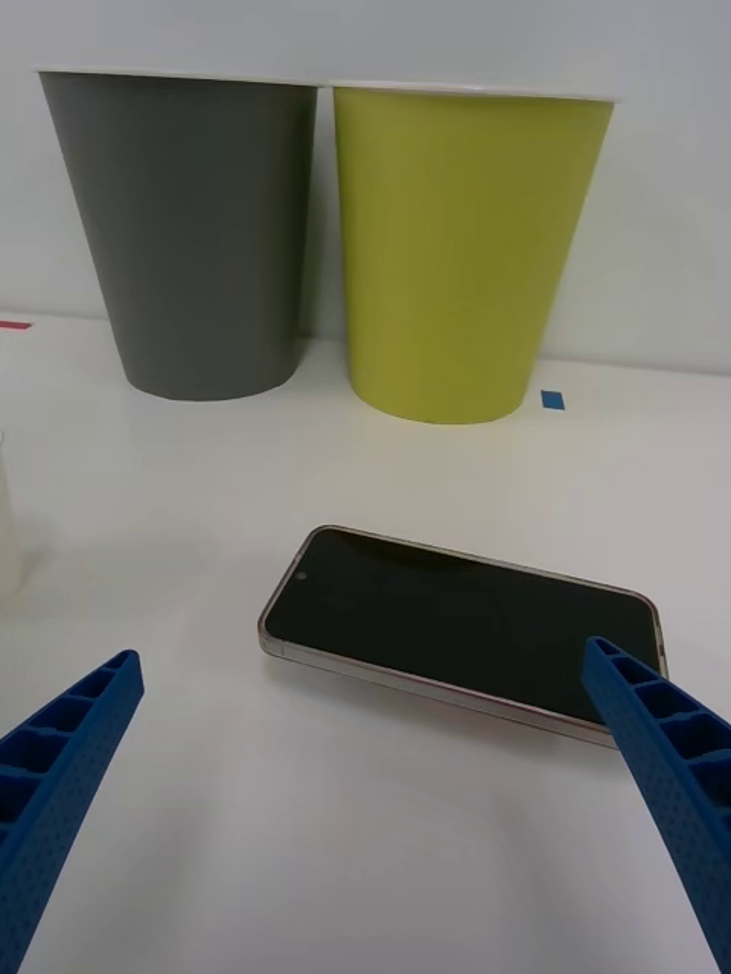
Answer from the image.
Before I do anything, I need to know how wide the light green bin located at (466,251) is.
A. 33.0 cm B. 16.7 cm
B.
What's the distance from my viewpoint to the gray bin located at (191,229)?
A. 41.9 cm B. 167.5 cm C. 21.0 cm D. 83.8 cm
A.
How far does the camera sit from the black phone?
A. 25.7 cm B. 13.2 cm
A.
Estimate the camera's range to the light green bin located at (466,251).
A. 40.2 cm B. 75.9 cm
A.
